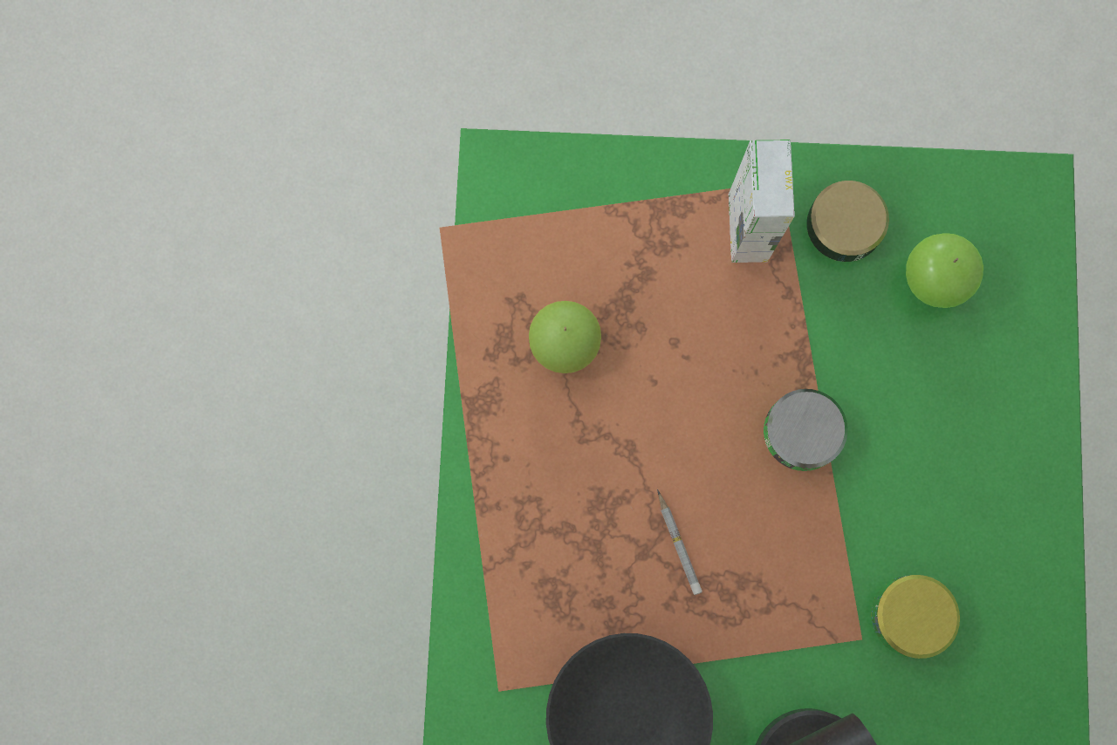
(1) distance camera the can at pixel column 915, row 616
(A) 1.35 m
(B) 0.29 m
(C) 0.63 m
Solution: (A)
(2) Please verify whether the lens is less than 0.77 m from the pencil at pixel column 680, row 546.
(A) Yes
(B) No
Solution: (B)
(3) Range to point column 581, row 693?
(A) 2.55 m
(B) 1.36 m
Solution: (B)
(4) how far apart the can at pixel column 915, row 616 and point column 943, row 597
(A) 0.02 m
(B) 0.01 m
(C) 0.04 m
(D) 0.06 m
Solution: (C)
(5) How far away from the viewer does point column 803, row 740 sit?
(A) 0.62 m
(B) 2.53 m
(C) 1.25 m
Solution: (C)
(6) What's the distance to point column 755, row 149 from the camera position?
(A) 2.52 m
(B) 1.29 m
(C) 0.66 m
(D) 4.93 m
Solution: (B)
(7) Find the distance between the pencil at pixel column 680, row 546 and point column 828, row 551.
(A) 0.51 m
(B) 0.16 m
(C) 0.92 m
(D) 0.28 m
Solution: (B)
